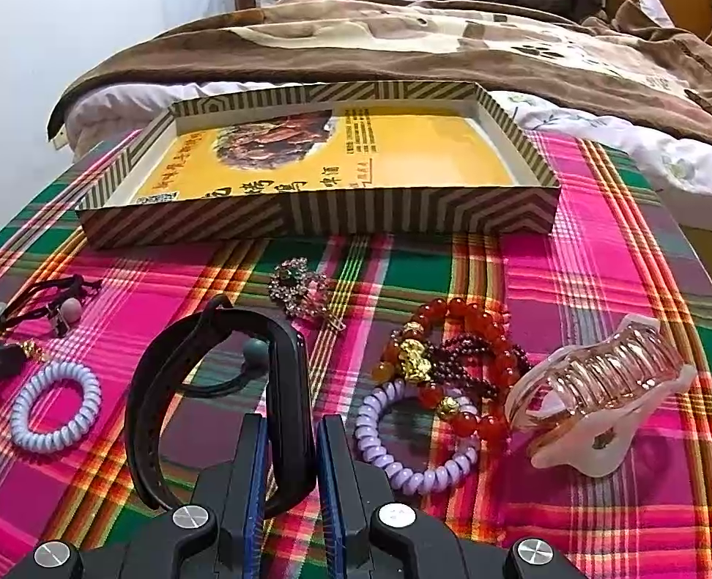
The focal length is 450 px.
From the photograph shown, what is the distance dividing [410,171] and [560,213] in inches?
4.69

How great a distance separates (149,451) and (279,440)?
0.04m

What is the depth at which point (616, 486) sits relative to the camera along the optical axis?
153 mm

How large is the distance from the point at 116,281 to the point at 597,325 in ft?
0.95

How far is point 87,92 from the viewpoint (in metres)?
0.74

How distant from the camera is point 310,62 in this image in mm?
778

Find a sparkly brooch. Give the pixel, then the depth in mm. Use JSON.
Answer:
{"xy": [300, 290], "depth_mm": 239}

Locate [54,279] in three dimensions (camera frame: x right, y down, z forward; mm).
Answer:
(-209, -10, 265)

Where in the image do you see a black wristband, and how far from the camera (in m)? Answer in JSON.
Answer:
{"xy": [217, 396], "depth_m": 0.194}

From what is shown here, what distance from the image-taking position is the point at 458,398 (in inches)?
7.11

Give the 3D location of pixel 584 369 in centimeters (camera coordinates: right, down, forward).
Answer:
(8.1, 2.6, 14.3)

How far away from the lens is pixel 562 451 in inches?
5.28

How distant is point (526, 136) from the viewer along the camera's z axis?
1.042 feet

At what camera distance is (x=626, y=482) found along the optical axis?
15.3cm

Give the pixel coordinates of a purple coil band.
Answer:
(415, 448)

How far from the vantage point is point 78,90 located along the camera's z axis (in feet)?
2.46

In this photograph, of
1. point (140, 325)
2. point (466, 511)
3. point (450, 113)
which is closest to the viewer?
point (466, 511)

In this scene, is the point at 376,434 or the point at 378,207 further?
the point at 378,207

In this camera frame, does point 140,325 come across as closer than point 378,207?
Yes

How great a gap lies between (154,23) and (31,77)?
0.76 metres

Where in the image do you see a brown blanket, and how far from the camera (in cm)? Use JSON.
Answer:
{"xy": [437, 37], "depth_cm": 99.9}
